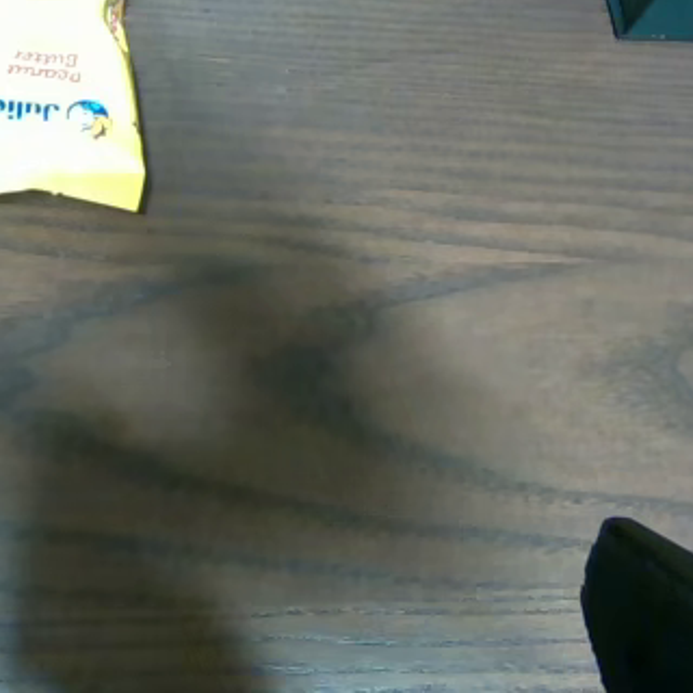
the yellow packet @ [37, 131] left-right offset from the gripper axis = left: 6.4cm
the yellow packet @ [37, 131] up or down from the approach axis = up
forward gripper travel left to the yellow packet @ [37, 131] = 13.7cm
